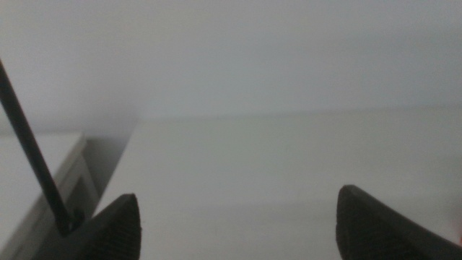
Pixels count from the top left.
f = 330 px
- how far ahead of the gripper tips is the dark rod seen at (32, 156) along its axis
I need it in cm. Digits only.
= 31.2
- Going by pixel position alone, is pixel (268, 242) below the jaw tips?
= yes
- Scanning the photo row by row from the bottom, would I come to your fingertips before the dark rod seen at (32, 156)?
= yes
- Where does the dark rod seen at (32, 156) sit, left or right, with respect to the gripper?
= left
